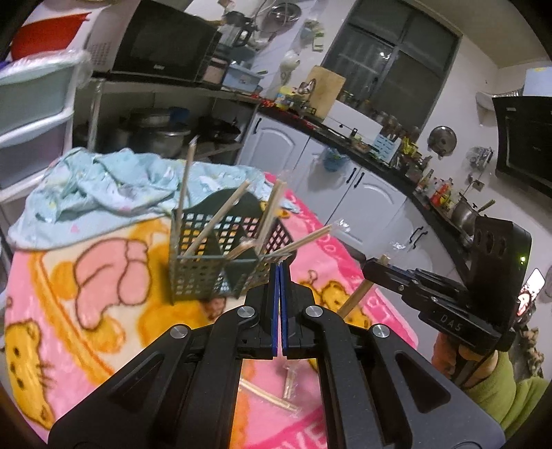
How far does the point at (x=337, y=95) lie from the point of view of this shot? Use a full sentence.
The point at (x=337, y=95) appears at a camera distance of 1673 mm.
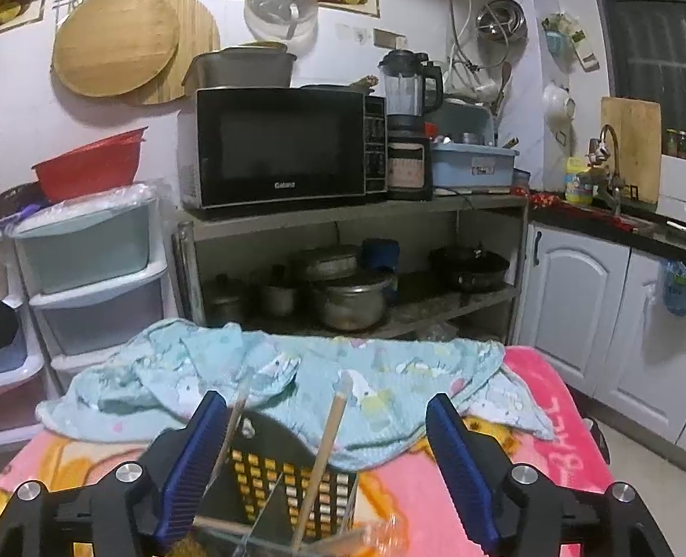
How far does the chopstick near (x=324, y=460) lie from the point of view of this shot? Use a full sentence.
The chopstick near (x=324, y=460) appears at a camera distance of 236 mm.
